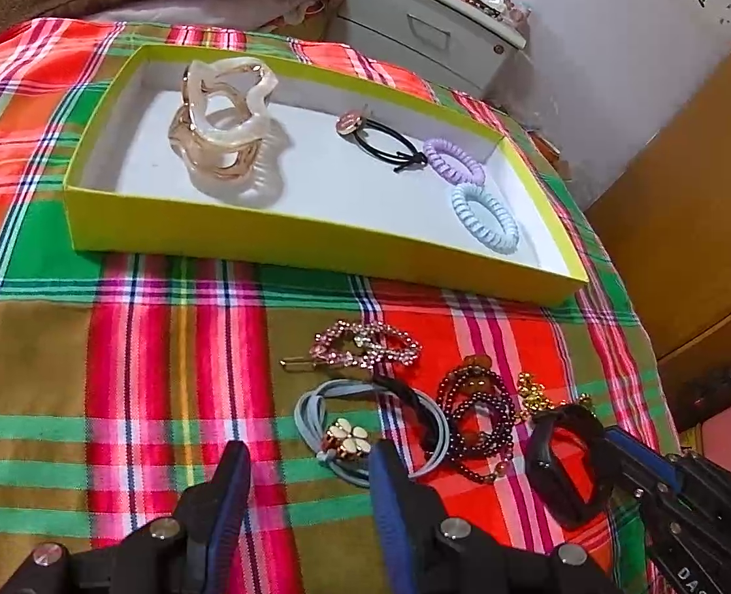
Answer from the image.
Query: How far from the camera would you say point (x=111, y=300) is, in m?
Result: ~0.127 meters
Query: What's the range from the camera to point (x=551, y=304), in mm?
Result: ~244 millimeters
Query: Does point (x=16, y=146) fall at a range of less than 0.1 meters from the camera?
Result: No
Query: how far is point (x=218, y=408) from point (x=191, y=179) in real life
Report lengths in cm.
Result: ~11.3 centimeters
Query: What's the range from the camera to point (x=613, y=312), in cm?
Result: ~30.2 centimeters
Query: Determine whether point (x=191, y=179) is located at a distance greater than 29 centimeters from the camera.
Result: No
